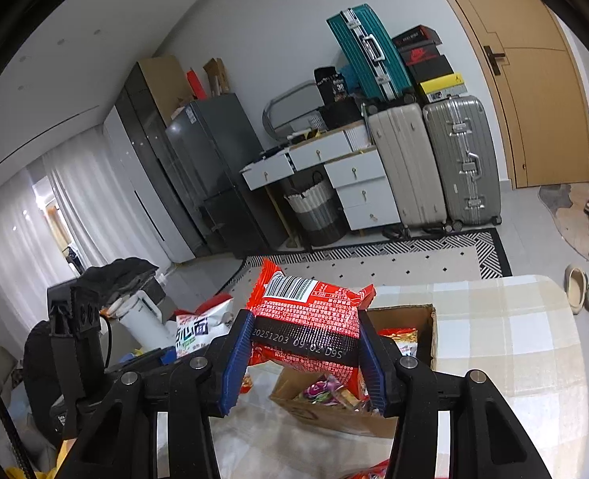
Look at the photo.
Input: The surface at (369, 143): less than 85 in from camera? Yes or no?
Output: yes
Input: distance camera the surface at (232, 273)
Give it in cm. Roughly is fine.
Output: Estimated at 253 cm.
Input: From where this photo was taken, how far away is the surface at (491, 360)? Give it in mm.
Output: The camera is 260 mm from the surface at (491, 360).
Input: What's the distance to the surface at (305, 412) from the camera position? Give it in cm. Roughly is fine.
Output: Roughly 29 cm.
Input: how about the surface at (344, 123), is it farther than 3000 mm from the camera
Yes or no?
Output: no
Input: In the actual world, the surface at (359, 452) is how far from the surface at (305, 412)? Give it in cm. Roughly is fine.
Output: That's roughly 11 cm.
